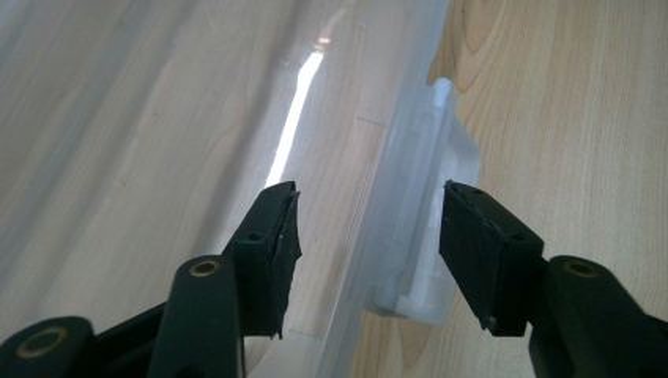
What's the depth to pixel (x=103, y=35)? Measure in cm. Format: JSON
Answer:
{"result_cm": 21.0}
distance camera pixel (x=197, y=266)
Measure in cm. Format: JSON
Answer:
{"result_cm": 6.8}
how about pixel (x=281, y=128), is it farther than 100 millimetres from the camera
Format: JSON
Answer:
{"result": true}
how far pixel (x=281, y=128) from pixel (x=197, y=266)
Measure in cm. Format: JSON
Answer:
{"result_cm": 13.7}
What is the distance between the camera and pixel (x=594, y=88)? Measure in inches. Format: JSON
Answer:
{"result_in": 8.0}
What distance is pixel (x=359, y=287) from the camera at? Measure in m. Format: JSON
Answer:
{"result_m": 0.175}
